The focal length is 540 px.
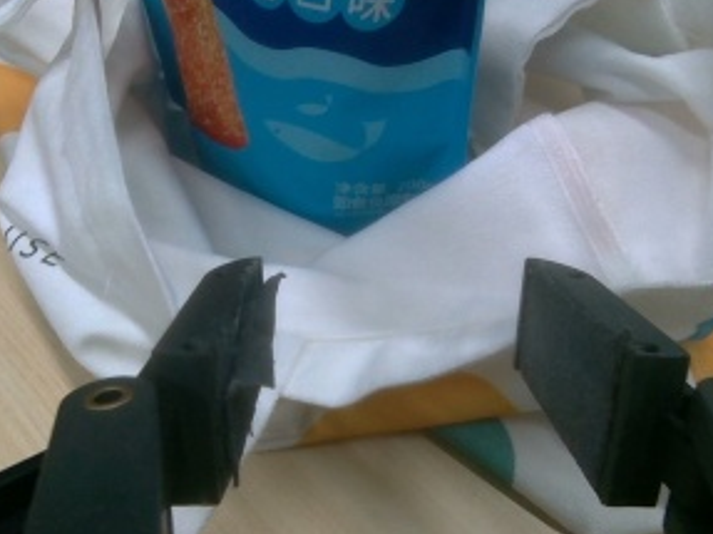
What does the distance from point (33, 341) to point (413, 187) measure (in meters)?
0.14

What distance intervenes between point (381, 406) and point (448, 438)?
0.03 metres

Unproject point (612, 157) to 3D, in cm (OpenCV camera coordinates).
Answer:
(8.1, -3.5, 17.3)

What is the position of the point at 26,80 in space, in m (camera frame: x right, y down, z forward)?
(-0.160, -0.090, 0.254)

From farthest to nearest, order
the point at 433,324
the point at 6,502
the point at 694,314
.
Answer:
1. the point at 433,324
2. the point at 694,314
3. the point at 6,502

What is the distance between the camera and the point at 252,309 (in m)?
0.09

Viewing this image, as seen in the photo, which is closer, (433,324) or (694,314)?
(694,314)

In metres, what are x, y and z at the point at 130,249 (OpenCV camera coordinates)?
(-0.060, -0.005, 0.142)

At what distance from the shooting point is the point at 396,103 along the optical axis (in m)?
0.16

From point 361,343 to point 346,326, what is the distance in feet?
0.03

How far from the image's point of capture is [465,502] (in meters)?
0.16

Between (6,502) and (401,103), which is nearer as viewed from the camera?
(6,502)

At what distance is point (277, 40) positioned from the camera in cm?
15.3

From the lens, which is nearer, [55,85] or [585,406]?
[585,406]

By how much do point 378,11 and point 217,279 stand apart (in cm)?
9.1

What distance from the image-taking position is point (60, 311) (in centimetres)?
16.4

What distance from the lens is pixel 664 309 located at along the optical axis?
0.10m

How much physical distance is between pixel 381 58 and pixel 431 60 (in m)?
0.01

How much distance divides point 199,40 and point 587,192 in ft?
0.43

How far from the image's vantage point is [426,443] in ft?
0.55

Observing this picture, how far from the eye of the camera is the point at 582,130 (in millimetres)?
174

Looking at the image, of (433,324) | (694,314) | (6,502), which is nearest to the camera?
(6,502)

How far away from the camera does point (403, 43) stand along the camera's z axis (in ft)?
0.48
